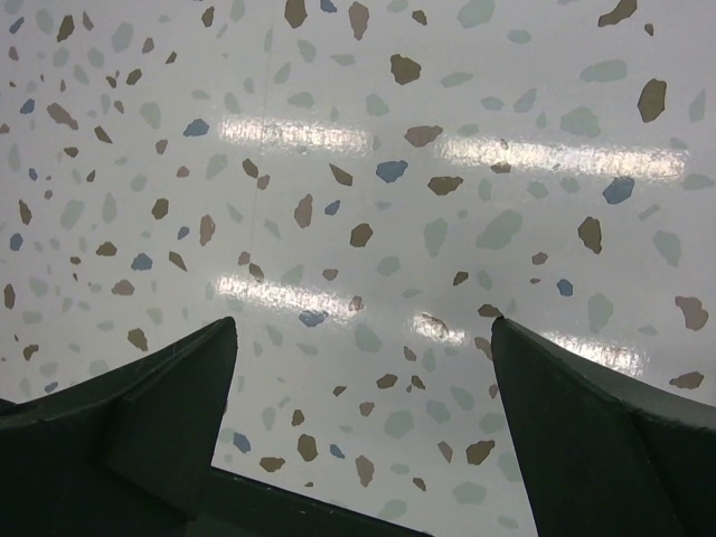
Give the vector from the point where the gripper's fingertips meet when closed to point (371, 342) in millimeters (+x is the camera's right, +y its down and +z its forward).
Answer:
(4, 23, 121)

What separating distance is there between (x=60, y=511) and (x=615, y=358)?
0.246 metres

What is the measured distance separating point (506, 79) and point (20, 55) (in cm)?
34.6

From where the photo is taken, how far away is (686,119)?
0.213 meters

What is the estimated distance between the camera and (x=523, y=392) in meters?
0.119

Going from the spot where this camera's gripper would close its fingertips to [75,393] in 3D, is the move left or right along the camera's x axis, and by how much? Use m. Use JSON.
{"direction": "left", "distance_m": 0.055}

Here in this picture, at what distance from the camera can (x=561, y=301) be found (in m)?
0.238

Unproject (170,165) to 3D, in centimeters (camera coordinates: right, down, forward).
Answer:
(-13.3, -7.5, 29.7)

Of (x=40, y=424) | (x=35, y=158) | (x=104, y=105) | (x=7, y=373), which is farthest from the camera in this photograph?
(x=7, y=373)

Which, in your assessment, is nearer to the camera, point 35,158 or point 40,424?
point 40,424

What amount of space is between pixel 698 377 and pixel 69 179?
0.420 metres

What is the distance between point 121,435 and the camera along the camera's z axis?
0.260ft

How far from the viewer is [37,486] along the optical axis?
6.0 centimetres

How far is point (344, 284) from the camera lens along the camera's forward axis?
27.2 cm

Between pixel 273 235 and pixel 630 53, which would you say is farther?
pixel 273 235

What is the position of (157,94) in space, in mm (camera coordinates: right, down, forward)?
(-141, -122, 293)

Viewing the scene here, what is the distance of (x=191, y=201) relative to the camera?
295 millimetres

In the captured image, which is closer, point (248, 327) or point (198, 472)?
point (198, 472)

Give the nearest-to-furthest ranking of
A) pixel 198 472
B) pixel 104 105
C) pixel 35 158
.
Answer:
pixel 198 472
pixel 104 105
pixel 35 158

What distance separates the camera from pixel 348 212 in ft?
0.872

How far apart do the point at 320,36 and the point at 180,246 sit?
164 mm

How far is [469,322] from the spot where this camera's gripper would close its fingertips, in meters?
0.120

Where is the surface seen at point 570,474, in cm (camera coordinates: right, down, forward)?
(4.3, 4.2, 9.2)

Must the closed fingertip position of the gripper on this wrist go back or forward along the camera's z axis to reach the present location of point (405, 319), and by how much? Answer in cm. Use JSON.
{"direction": "forward", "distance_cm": 11.4}

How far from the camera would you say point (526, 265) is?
0.241m

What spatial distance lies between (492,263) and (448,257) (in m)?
0.025
